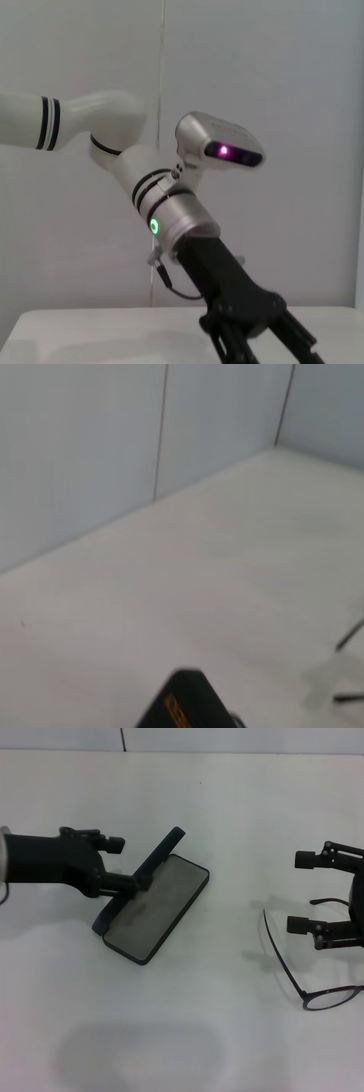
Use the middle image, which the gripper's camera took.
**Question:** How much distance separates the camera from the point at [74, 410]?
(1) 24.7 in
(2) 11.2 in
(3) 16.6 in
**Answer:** (3)

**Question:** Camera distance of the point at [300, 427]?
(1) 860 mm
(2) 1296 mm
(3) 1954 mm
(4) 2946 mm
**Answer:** (1)

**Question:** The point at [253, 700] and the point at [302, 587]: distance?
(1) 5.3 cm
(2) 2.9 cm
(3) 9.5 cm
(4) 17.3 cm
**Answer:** (4)

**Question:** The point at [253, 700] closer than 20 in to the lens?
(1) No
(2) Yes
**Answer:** (2)

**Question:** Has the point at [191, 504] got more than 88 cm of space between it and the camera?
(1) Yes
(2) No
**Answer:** (2)

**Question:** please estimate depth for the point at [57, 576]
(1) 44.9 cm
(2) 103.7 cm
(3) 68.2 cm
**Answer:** (1)

